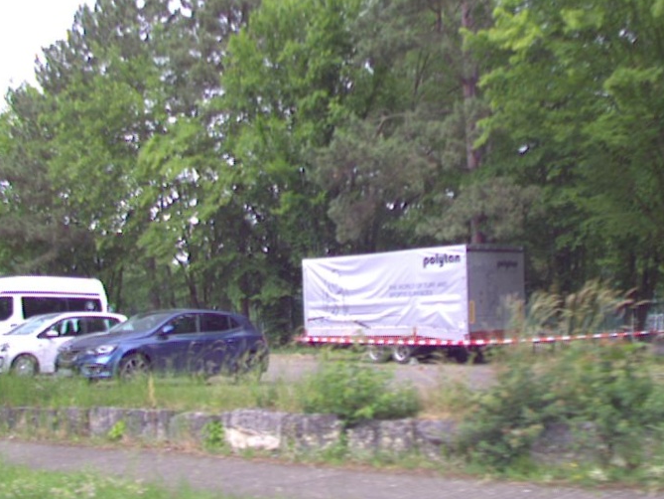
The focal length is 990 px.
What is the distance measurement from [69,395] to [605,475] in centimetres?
1011

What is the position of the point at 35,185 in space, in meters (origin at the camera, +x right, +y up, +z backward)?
(-12.49, 2.59, -41.61)

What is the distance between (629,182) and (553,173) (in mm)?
7847

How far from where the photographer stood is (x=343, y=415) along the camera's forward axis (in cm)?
1093

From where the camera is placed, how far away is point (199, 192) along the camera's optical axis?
36.9 m

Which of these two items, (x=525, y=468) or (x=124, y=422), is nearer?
(x=525, y=468)

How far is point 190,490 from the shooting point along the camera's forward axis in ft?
29.6

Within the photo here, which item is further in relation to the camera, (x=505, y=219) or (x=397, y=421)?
(x=505, y=219)

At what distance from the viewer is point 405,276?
27181 millimetres

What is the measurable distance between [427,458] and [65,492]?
3.70 meters

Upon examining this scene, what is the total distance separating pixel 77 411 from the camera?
50.3 ft

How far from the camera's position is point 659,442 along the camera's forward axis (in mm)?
8605

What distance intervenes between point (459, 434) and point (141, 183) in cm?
2864

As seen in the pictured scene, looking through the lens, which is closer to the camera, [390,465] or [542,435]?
[542,435]

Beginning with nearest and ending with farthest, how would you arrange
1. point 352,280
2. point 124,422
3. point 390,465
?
point 390,465
point 124,422
point 352,280

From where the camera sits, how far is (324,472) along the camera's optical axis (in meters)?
10.3

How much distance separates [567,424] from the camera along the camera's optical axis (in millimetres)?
9210

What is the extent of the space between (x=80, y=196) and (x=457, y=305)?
17829mm

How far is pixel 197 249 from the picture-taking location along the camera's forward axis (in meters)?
38.9

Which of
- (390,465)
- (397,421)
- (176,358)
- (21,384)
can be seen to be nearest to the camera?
(390,465)

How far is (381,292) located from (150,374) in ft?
46.2

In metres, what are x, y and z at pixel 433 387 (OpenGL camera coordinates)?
(1.12, -1.50, -11.03)

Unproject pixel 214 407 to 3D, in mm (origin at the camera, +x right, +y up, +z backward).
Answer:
(-1581, -2063, -13189)
